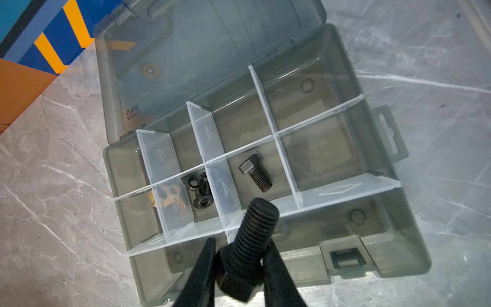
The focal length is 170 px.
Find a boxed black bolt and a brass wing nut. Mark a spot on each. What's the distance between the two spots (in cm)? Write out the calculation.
Boxed black bolt: pixel (254, 173), depth ≈ 19.7 cm
Brass wing nut: pixel (170, 196), depth ≈ 21.2 cm
Offset across the image ≈ 10.6 cm
Depth offset = 21.2 − 19.7 = 1.5 cm
Distance = √(offset across the image² + depth offset²) = √(10.6² + 1.5²) = 10.7 cm
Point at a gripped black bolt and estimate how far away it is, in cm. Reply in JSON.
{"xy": [259, 220], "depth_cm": 7.3}
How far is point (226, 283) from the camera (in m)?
0.06
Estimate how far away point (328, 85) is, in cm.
18.5
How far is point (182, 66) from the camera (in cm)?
24.5
